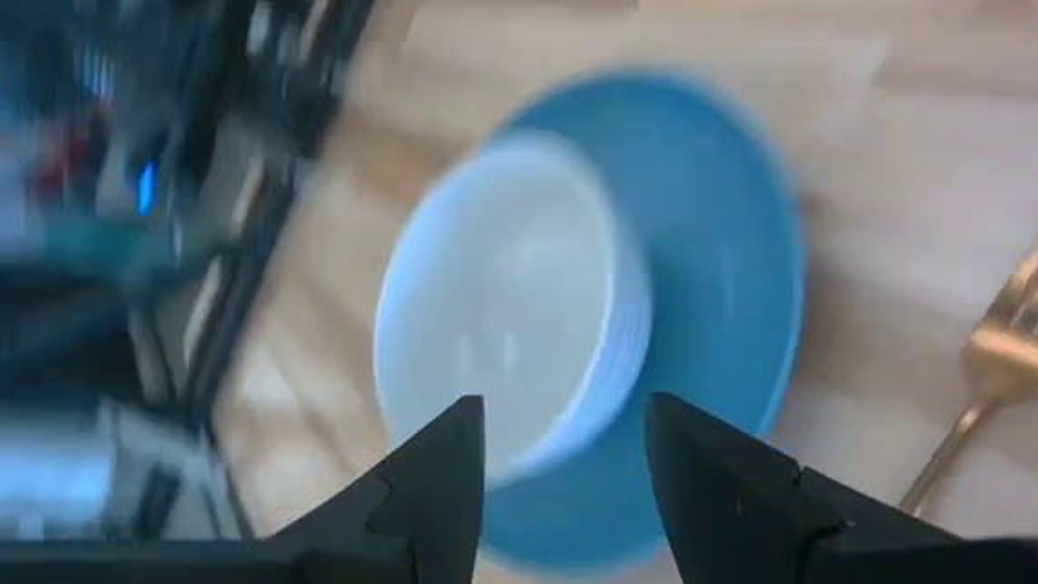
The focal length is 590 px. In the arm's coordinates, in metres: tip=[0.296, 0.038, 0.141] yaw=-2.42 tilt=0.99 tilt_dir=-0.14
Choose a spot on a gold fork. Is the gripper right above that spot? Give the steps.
Gold fork: at (1026, 349)
Spot straight below the gripper: (840, 464)
Gap right in the image ≈ 0.060 m
Gap up in the image ≈ 0.032 m
Image right, in the arm's axes = (cos(yaw), sin(yaw)) = (cos(-2.42), sin(-2.42)) = (-0.751, -0.661)
Image up, in the arm's axes = (-sin(yaw), cos(yaw)) = (0.661, -0.751)
Move = gap right × image right + gap up × image up = 0.060 × (-0.751, -0.661) + 0.032 × (0.661, -0.751) = (-0.024, -0.064) m
New position = tip + move = (0.296, 0.038) + (-0.024, -0.064) = (0.272, -0.026) m
Length of the move = √((-0.024)² + (-0.064)²) = 0.068 m
Lined up (within 0.02 m)? 0.068 ≥ 0.02, so no
